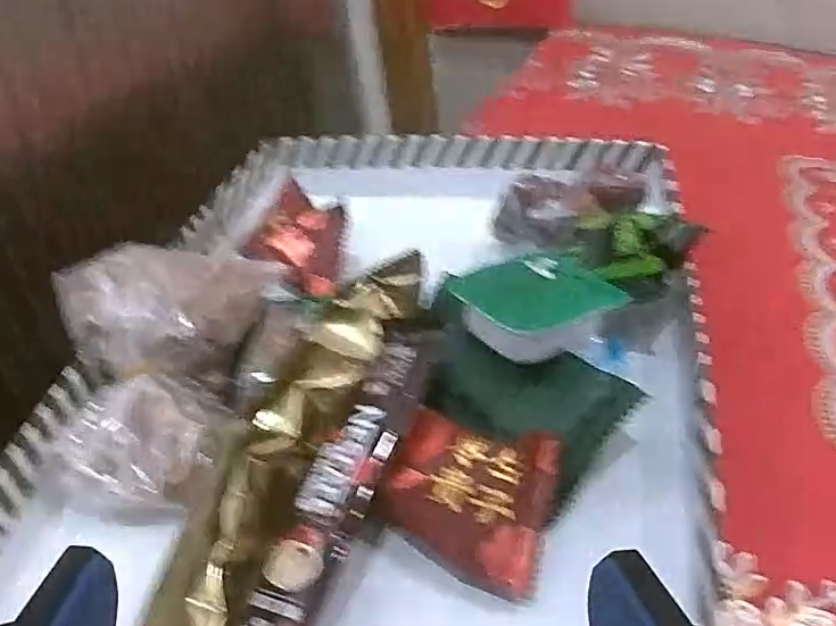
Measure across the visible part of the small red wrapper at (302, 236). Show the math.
Real size ≈ 4.6 cm
Endpoints: (265, 211), (343, 264)
Size in pixels = √((343 − 265)² + (264 − 211)²) = 94 px
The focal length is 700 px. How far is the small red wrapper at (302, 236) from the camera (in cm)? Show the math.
Depth = focal length × real size / size in pixels = 700 × 4.6 / 94 = 34.3 cm
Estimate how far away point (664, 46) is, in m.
0.584
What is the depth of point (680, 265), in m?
0.244
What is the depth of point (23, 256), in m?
0.416
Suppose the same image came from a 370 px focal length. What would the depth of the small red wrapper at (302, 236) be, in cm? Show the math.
Depth = focal length × real size / size in pixels = 370 × 4.6 / 94 = 18.1 cm
